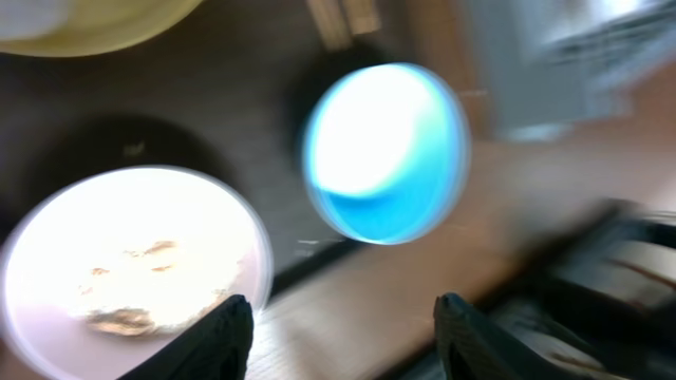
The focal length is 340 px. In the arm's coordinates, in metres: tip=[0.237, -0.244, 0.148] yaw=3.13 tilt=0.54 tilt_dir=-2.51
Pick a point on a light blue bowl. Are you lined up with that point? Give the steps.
Light blue bowl: pixel (386, 144)
Where the gripper would land: (247, 219)
Error right in the image ≈ 0.112 m
Error up in the image ≈ 0.046 m
Image right, in the arm's axes = (cos(yaw), sin(yaw)) = (cos(3.13), sin(3.13)) = (-1.000, 0.012)
Image up, in the arm's axes = (-sin(yaw), cos(yaw)) = (-0.012, -1.000)
Move = error right × image right + error up × image up = 0.112 × (-1.000, 0.012) + 0.046 × (-0.012, -1.000) = (-0.113, -0.045) m
Goal = tip + move = (0.237, -0.244) + (-0.113, -0.045) = (0.124, -0.289) m
Length of the move = √((-0.113)² + (-0.045)²) = 0.122 m
Lined up (within 0.02 m)? 0.122 ≥ 0.02, so no
